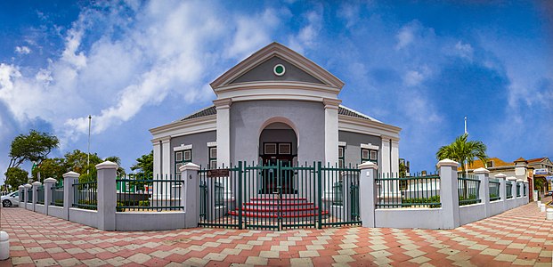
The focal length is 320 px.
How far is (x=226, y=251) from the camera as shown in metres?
6.73

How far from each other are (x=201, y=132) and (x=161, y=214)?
24.8ft

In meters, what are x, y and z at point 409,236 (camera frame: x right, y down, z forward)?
(3.37, 2.61, 8.25)

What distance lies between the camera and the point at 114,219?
9.25 meters

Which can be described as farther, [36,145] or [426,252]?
[36,145]

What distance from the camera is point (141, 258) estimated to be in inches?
246

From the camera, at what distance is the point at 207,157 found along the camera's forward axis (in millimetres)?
16031

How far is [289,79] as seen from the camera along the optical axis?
45.7 feet

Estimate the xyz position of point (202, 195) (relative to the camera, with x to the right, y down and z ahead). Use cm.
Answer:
(-238, 199, 1045)

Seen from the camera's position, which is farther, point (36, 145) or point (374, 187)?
point (36, 145)

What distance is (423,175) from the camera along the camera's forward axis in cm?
1034

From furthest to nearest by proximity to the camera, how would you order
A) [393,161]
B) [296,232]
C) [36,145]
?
[36,145]
[393,161]
[296,232]

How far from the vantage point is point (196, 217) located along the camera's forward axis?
9875 millimetres

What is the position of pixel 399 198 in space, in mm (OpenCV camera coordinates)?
(4760, 2501, 12586)

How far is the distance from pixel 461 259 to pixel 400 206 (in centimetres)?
390

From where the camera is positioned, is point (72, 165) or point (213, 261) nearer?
point (213, 261)

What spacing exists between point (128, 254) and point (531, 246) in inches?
336

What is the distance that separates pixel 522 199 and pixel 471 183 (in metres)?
11.7

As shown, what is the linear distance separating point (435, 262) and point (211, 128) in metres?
12.1

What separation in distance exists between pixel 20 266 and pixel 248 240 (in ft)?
14.2

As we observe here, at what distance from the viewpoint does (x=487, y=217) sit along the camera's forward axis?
12.4 m

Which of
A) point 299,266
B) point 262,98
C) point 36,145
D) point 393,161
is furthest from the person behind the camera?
point 36,145

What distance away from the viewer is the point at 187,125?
1695 centimetres
